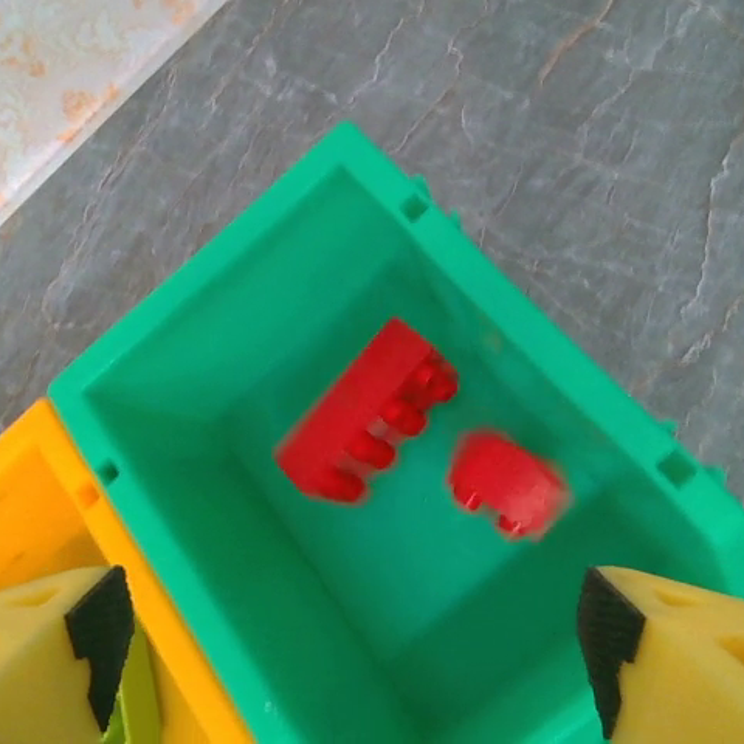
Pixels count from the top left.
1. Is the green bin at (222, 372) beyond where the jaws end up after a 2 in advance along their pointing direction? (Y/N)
Y
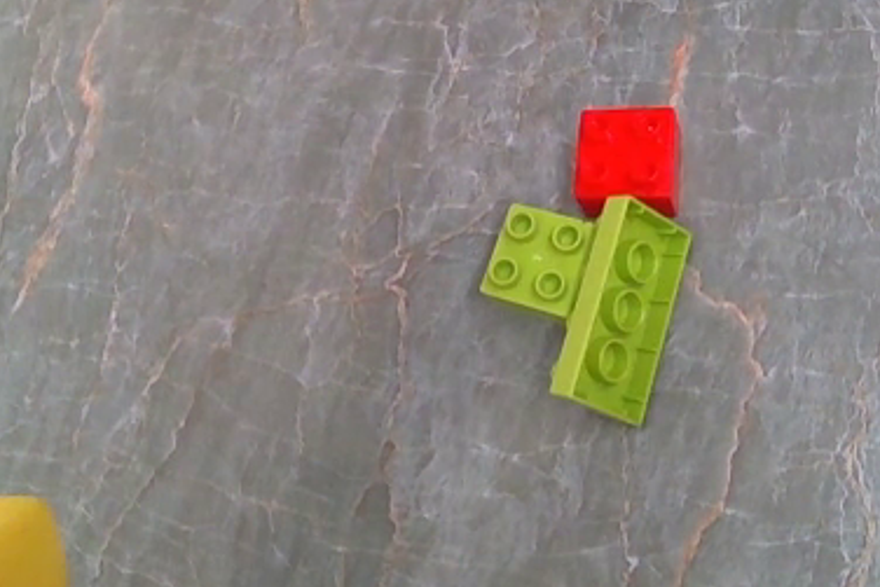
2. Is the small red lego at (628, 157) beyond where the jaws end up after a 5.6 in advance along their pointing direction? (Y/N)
Y
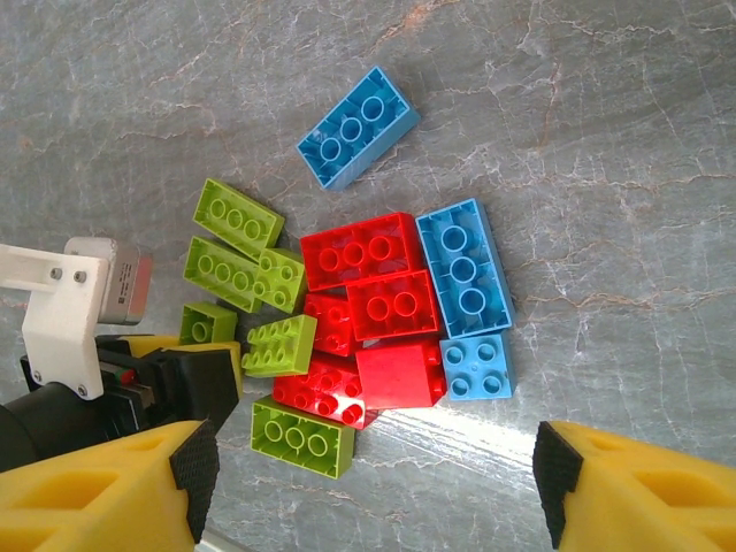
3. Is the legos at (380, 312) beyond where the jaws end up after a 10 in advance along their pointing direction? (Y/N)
N
